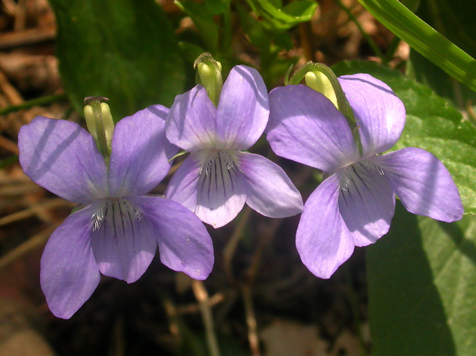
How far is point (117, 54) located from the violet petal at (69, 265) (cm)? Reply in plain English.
distance from point (117, 54) to the violet petal at (69, 265) is roughly 3.8 centimeters
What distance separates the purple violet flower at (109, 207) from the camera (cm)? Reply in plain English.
The purple violet flower at (109, 207) is at a depth of 8.8 centimeters.
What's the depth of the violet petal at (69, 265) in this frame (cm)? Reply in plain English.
From the viewpoint of this photo, the violet petal at (69, 265) is 8.3 centimeters away.
